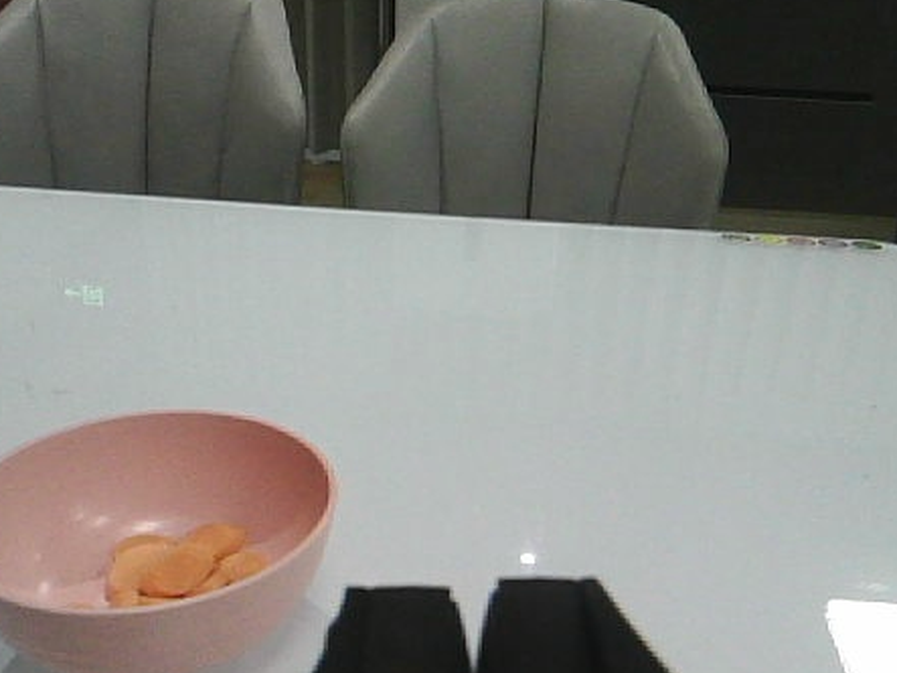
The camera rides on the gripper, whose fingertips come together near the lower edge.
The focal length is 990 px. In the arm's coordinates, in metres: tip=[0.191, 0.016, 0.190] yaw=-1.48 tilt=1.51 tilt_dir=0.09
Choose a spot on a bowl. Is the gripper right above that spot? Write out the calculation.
Bowl: at (35, 528)
Spot straight below the gripper: below the image
Error right in the image ≈ -0.157 m
Error up in the image ≈ 0.223 m
Image right, in the arm's axes = (cos(yaw), sin(yaw)) = (cos(-1.48), sin(-1.48)) = (0.091, -0.996)
Image up, in the arm's axes = (-sin(yaw), cos(yaw)) = (0.996, 0.091)
Move = error right × image right + error up × image up = -0.157 × (0.091, -0.996) + 0.223 × (0.996, 0.091) = (0.208, 0.177) m
Target = tip + move = (0.191, 0.016) + (0.208, 0.177) = (0.399, 0.193) m
Length of the move = √(0.208² + 0.177²) = 0.273 m
Lined up (within 0.02 m)? 0.273 ≥ 0.02, so no
